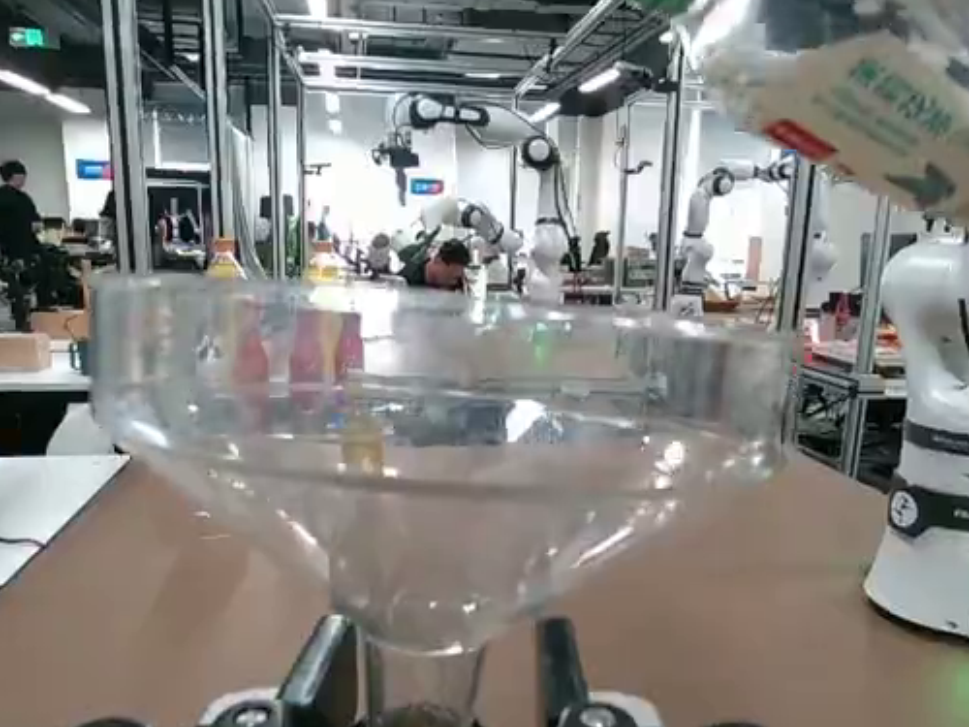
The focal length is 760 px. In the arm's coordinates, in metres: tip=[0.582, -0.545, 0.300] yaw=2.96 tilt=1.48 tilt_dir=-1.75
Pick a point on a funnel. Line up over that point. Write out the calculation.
Funnel: pixel (450, 454)
Spot straight below the gripper: below the picture
Gap right in the picture ≈ 0.004 m
Gap up in the picture ≈ -0.049 m (as if seen from straight overhead; perspective puts the point's pixel above the landing spot)
Picture right, in the arm's axes = (cos(yaw), sin(yaw)) = (cos(2.96), sin(2.96)) = (-0.984, 0.181)
Picture up, in the arm's axes = (-sin(yaw), cos(yaw)) = (-0.181, -0.984)
Move = gap right × picture right + gap up × picture up = 0.004 × (-0.984, 0.181) + (-0.049) × (-0.181, -0.984) = (0.005, 0.049) m
New position = tip + move = (0.582, -0.545) + (0.005, 0.049) = (0.587, -0.496) m
Length of the move = √(0.005² + 0.049²) = 0.049 m
Already lined up (within 0.02 m)? 0.049 ≥ 0.02, so no
